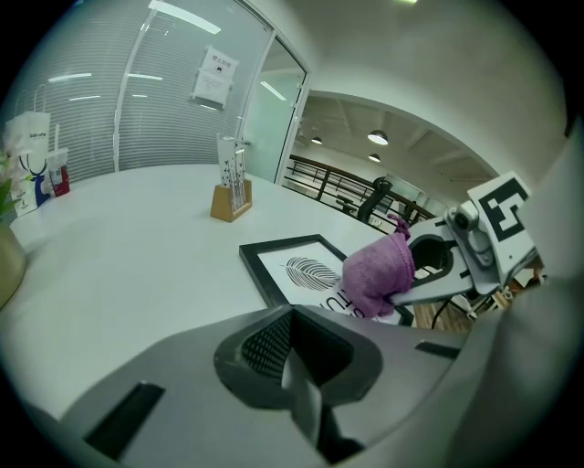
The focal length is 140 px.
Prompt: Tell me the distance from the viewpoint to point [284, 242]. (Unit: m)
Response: Estimated at 0.202 meters.

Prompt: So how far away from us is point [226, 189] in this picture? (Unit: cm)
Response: I'd say 20.5 centimeters.

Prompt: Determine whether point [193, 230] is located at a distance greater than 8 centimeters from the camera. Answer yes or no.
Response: Yes

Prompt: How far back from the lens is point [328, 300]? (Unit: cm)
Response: Roughly 14.0 centimeters.

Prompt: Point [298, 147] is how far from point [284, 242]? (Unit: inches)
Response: roughly 220.7 inches

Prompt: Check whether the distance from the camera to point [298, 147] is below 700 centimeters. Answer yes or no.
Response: Yes

